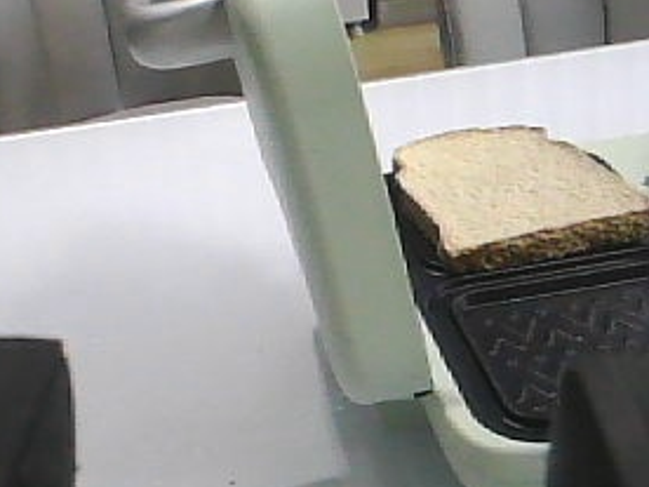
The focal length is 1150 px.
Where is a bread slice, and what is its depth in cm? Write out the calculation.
Position in the image: (504, 196)
Edges: (408, 211), (616, 176)
Size in the image = √((616 − 408)² + (211 − 176)²) = 211 px
Real size ≈ 10.8 cm
Distance from the camera = focal length × real size / size in the image = 1150 × 10.8 / 211 = 58.9 cm
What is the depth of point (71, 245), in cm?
73.6
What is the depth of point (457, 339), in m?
0.496
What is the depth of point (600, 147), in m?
0.661
